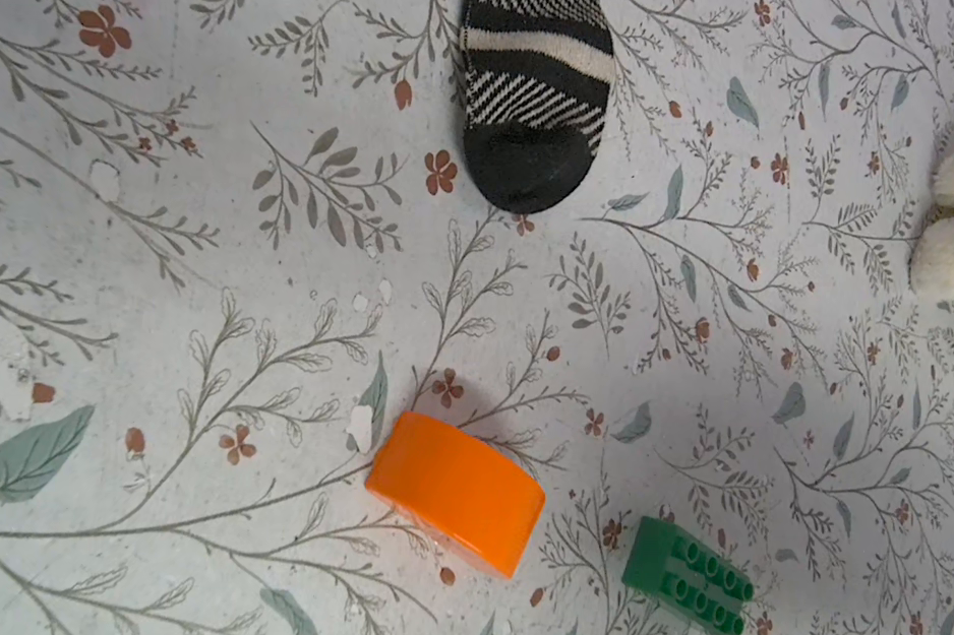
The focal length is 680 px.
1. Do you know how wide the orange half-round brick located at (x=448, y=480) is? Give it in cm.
3.2
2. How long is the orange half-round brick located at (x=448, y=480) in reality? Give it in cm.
5.8
